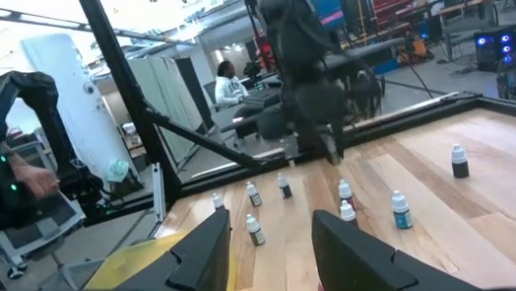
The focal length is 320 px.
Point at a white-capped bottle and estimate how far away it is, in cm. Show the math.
Pixel: (257, 237)
Endpoints: (248, 215), (261, 244)
Span in pixels = √((261 − 248)² + (244 − 215)²) = 32 px
Physical span ≈ 4.8 cm
Distance = focal length × physical span / span in pixels = 320 × 4.8 / 32 = 48.0 cm
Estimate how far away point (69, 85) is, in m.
3.00
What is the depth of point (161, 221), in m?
0.69
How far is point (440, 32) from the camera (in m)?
3.74
